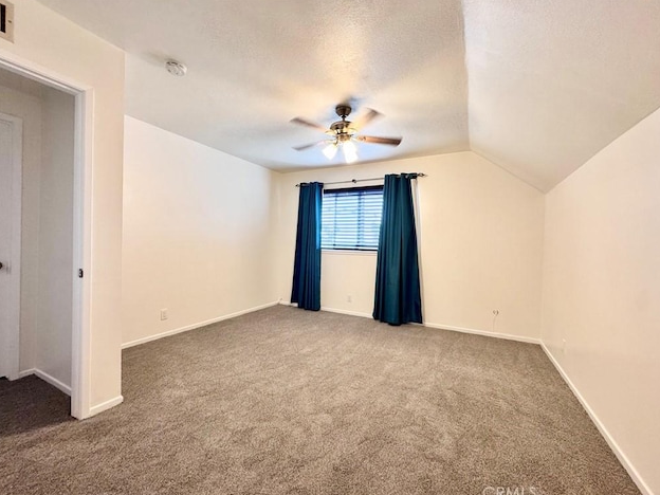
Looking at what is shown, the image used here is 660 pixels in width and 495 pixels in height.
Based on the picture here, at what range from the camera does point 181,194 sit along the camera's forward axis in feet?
11.3

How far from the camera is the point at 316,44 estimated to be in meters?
1.71

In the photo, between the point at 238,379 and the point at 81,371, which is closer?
the point at 81,371

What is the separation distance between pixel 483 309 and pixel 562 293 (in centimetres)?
108

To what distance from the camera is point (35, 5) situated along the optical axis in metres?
1.54

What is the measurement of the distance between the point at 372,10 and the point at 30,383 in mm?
3496

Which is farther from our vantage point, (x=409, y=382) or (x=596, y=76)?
(x=409, y=382)

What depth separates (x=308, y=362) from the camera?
8.95 ft

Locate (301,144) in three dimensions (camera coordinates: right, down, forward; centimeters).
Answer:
(-34, -126, 352)

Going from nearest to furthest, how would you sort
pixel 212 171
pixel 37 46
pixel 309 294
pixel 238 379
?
pixel 37 46 → pixel 238 379 → pixel 212 171 → pixel 309 294

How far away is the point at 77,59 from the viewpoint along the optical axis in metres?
1.73

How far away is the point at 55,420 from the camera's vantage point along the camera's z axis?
70.7 inches

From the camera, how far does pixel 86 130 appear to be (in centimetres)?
177

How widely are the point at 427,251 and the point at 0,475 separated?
403 cm

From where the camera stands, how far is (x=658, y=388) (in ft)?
4.19

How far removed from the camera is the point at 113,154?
6.23ft

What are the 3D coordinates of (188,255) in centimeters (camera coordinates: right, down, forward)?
(-175, 10, 357)

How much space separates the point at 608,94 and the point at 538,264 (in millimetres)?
2435

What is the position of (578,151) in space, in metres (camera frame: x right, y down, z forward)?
(1.81, -0.70, 2.08)

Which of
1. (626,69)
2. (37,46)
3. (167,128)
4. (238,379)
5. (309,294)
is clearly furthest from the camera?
(309,294)

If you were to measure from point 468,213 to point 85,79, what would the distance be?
3.86 metres

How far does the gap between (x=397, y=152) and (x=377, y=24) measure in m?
2.34

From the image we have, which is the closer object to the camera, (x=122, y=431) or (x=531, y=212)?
(x=122, y=431)
